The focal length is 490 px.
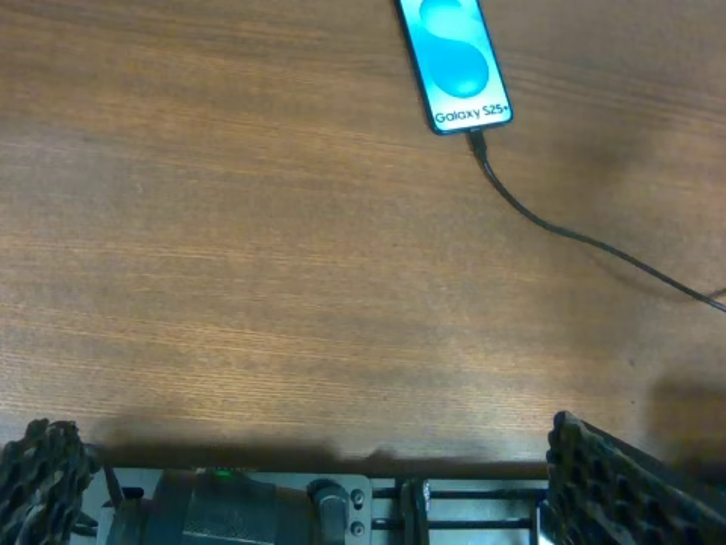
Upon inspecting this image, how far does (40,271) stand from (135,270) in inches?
2.53

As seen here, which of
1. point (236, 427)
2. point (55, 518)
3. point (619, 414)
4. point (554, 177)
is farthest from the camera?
point (554, 177)

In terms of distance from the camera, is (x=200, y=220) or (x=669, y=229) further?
(x=669, y=229)

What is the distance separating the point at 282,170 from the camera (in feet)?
1.254

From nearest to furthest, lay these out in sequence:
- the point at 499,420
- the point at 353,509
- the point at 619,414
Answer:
the point at 353,509 → the point at 499,420 → the point at 619,414

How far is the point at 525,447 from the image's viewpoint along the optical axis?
0.391m

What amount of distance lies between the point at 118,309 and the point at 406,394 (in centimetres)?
21.9

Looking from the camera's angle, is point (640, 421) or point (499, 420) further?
point (640, 421)

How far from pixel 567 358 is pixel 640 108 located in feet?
0.830

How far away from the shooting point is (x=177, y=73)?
14.76 inches

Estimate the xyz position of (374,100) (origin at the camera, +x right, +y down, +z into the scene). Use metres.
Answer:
(0.009, -0.144, 0.414)

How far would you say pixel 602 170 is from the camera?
459 mm

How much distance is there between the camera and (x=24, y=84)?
34.4 centimetres

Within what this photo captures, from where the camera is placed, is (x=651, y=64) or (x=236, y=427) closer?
(x=236, y=427)

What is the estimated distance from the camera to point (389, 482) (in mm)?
348

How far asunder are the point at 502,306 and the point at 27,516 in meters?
0.372

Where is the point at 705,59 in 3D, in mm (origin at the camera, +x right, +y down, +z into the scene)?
(340, -212, 515)

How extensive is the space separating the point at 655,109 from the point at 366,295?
341mm

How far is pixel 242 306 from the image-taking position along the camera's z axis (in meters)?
0.356

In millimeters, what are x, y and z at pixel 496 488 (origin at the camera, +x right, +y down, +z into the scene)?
(96, 155, 361)

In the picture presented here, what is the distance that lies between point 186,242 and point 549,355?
300 mm

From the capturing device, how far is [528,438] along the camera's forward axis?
1.289ft

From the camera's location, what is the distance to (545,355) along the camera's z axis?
16.15 inches
